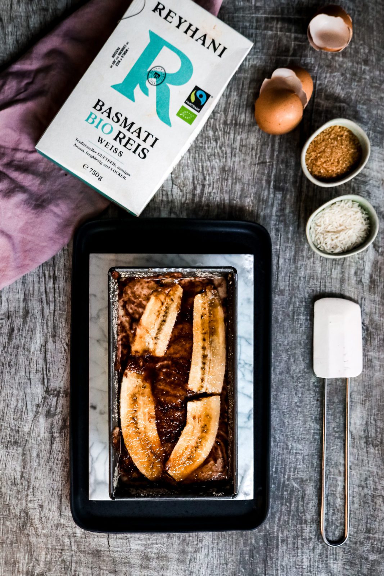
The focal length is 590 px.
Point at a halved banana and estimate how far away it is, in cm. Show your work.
Position in the image: (140, 426)
Edge pixels: (130, 373), (152, 480)
Apparent size = sqrt((152 - 130)**2 + (480 - 373)**2) = 109 px
Real size ~ 11.8 cm
Distance = focal length * real size / apparent size = 590 * 11.8 / 109 = 63.9 cm
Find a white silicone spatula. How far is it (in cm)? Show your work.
Position in the image: (337, 365)
Edge pixels: (335, 545), (337, 298)
Apparent size = sqrt((337 - 335)**2 + (545 - 298)**2) = 247 px
Real size ~ 28.9 cm
Distance = focal length * real size / apparent size = 590 * 28.9 / 247 = 69.0 cm
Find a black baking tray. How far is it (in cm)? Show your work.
Position in the image: (78, 375)
Edge pixels: (164, 531), (173, 218)
Apparent size = sqrt((173 - 164)**2 + (531 - 218)**2) = 313 px
Real size ~ 36.5 cm
Distance = focal length * real size / apparent size = 590 * 36.5 / 313 = 68.8 cm
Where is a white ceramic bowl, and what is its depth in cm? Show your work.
Position in the image: (357, 248)
Edge pixels: (309, 244), (375, 212)
Apparent size = sqrt((375 - 309)**2 + (244 - 212)**2) = 73 px
Real size ~ 8.4 cm
Distance = focal length * real size / apparent size = 590 * 8.4 / 73 = 67.9 cm
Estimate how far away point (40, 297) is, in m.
0.700
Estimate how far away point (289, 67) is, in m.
0.676
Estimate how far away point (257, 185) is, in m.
0.698
